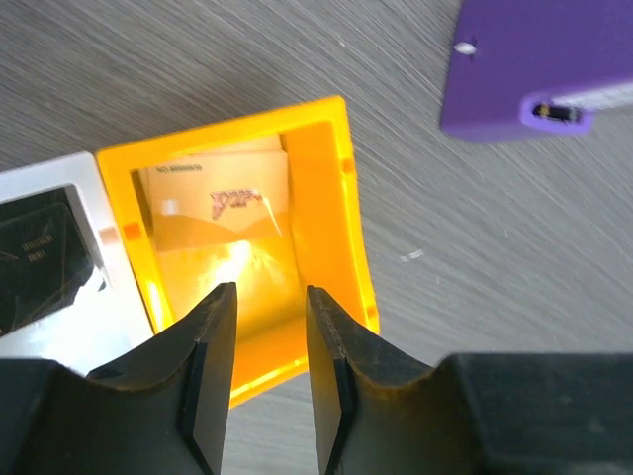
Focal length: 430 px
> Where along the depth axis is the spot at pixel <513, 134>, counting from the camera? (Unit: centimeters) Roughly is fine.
Approximately 33 cm.
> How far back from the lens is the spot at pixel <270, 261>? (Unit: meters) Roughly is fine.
Approximately 0.30 m.
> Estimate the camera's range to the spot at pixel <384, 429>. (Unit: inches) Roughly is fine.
Approximately 2 in.
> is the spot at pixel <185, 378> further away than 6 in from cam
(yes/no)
No.
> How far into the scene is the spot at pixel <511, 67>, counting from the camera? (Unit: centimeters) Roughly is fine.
Approximately 30 cm.
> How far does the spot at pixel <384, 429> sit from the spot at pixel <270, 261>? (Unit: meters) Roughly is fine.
Approximately 0.25 m.
